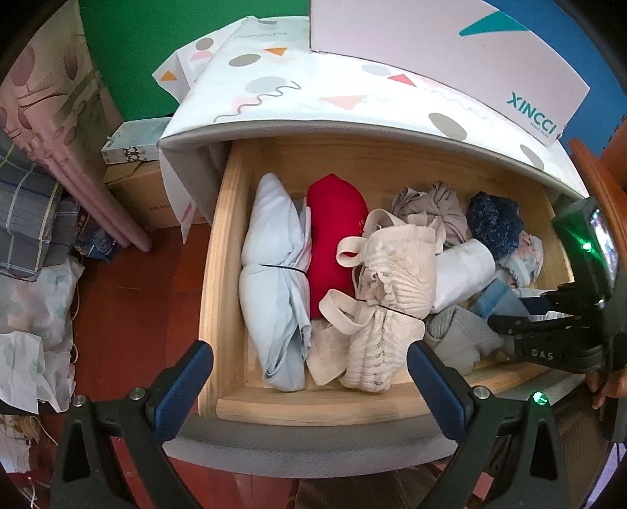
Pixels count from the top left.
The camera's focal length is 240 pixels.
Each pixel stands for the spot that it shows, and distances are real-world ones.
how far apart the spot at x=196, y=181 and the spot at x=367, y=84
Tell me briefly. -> Around 6.3 inches, point to point.
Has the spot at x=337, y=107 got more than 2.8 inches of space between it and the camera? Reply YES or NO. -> YES
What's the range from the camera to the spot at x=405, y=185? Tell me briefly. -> About 11.0 inches.
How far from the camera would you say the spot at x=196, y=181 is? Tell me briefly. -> Maybe 7.1 inches.
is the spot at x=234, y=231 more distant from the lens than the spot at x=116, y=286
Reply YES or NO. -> NO
